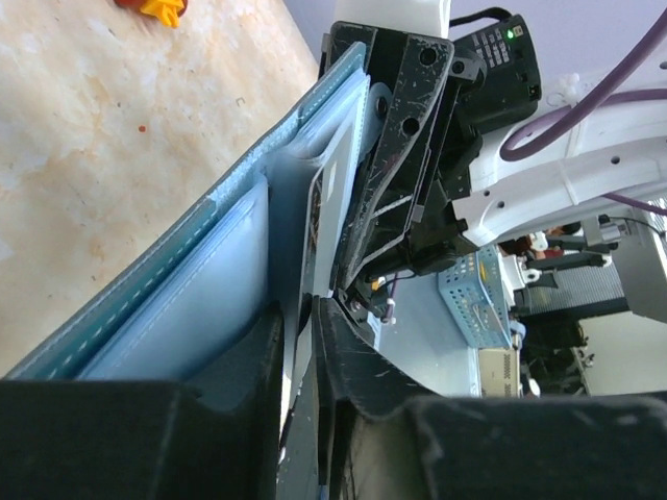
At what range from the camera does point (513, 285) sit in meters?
1.51

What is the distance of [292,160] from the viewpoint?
115 millimetres

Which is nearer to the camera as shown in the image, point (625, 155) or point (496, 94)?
point (496, 94)

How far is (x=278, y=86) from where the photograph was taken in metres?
0.54

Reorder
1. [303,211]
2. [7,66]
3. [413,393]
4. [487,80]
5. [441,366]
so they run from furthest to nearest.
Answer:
[441,366] → [487,80] → [7,66] → [303,211] → [413,393]

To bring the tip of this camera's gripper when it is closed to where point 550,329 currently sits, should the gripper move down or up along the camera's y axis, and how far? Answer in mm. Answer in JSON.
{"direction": "down", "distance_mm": 871}

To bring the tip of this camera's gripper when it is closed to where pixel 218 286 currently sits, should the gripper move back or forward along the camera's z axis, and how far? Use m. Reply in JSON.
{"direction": "back", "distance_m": 0.050}

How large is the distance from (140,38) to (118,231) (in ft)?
0.56

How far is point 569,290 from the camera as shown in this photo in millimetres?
4665

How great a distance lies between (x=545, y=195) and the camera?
44.4 centimetres

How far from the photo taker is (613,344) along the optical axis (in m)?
4.98

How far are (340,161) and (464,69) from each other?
120 millimetres

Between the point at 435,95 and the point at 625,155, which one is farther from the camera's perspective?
the point at 625,155

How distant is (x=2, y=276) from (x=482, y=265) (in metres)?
1.08

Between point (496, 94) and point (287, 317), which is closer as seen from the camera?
point (287, 317)

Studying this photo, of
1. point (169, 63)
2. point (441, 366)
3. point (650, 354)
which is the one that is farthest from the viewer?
point (650, 354)

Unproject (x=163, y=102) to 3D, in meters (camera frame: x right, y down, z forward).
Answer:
(-0.134, -0.116, 0.343)

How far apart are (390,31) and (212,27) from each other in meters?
0.29

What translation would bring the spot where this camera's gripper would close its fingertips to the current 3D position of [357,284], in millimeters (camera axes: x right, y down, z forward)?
(38, 22, 384)

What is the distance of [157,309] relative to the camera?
0.08m

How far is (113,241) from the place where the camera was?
0.27 m

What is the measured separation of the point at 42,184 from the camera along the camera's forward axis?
0.24 meters

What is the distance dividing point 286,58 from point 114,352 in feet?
1.89

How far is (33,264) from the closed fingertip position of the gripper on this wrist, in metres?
0.16

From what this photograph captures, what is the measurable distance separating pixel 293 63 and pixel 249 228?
54.9 cm

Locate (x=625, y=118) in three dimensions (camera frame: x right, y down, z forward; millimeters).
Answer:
(213, -97, 342)

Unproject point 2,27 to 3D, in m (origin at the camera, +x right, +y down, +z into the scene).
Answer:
(-0.187, -0.126, 0.239)
